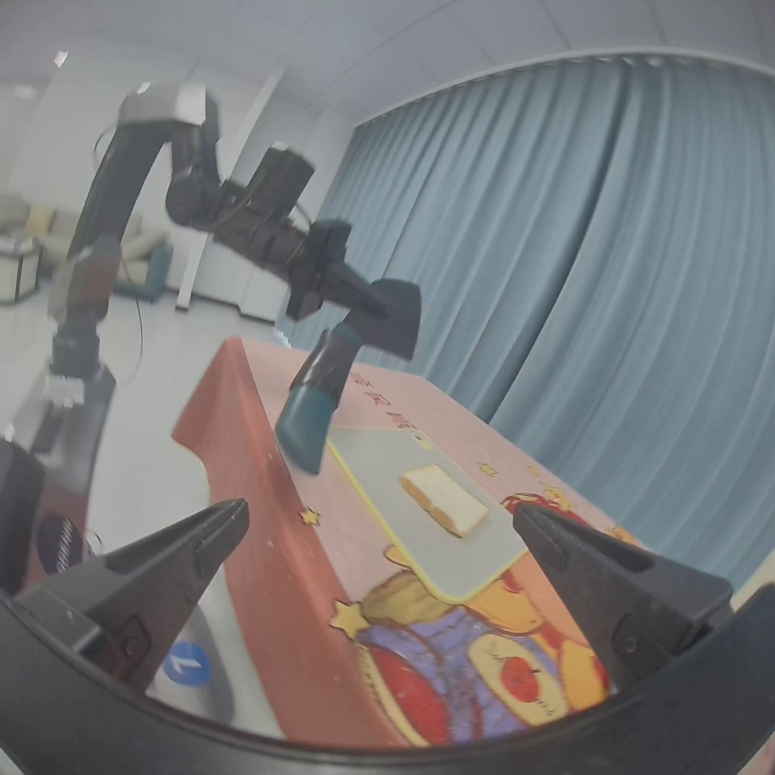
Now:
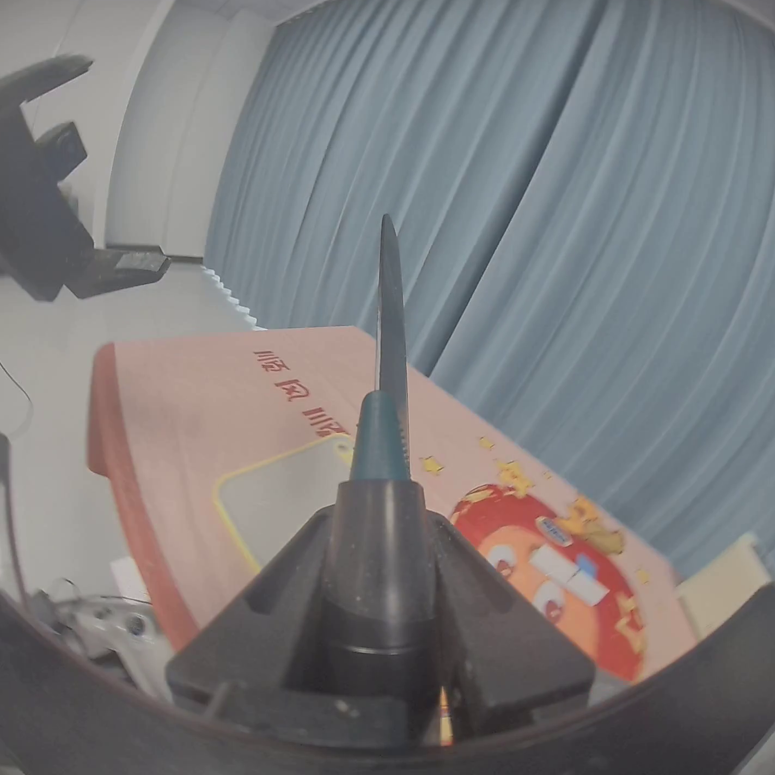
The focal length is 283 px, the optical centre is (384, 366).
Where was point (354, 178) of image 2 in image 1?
[422, 264]
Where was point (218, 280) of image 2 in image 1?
[286, 341]
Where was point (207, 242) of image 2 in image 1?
[280, 308]
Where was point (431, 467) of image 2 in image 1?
[486, 470]
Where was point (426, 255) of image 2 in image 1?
[483, 330]
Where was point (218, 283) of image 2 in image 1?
[287, 344]
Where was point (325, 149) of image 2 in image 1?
[399, 237]
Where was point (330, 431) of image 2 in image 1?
[408, 426]
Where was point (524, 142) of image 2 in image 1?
[567, 234]
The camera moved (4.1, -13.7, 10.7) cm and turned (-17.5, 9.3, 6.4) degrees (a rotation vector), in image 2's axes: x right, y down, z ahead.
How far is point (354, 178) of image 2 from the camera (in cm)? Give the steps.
In image 1: (422, 264)
Lens distortion: too large to triangulate
Depth by eye: about 134.0 cm
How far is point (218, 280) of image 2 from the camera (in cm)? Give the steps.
In image 1: (286, 341)
Lens distortion: too large to triangulate
Depth by eye: about 265.2 cm
